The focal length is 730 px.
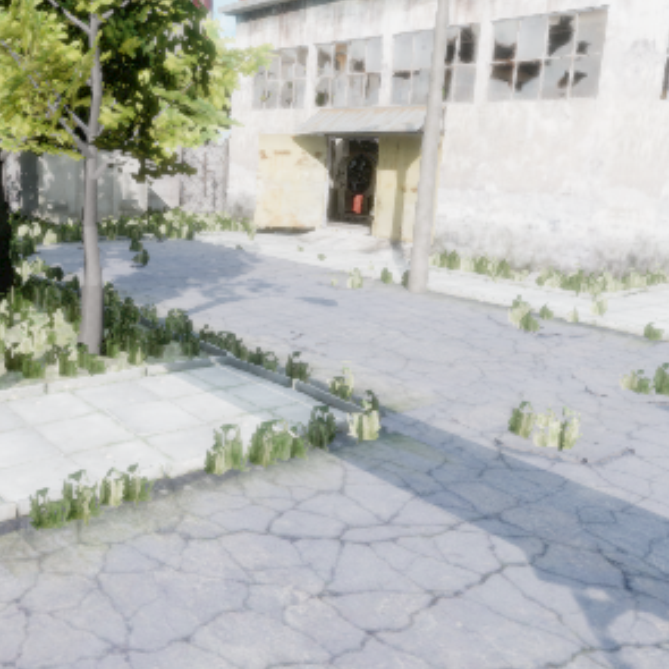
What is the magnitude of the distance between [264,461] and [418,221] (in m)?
12.3

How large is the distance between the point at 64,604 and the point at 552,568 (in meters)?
4.20

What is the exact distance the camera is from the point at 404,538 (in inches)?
283

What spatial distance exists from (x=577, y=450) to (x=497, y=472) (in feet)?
4.91

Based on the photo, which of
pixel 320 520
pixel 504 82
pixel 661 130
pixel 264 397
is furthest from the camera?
pixel 504 82

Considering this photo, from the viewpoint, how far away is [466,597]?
21.0ft

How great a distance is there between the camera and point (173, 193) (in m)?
37.8

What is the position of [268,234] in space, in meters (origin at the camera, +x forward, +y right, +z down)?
(31.04, -2.98, -4.35)

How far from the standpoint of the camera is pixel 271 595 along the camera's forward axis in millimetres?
6005

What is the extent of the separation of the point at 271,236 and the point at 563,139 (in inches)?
466

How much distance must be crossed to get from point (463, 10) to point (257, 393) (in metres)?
19.4

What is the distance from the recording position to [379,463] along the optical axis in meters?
8.79

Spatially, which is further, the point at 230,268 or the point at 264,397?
the point at 230,268

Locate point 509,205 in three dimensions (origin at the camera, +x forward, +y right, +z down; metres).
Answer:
(24.97, 5.42, -4.32)

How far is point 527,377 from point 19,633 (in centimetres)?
958

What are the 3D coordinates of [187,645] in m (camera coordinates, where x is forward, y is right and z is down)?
(5.27, -1.09, 2.20)

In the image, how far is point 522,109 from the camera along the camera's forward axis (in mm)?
24180

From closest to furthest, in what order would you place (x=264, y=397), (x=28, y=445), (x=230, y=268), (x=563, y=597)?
1. (x=563, y=597)
2. (x=28, y=445)
3. (x=264, y=397)
4. (x=230, y=268)

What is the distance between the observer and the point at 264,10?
3160cm

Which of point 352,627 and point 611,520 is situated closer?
point 352,627

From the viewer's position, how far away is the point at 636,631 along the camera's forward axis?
631 centimetres

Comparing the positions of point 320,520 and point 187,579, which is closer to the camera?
point 187,579

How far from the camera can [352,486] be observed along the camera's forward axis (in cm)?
812
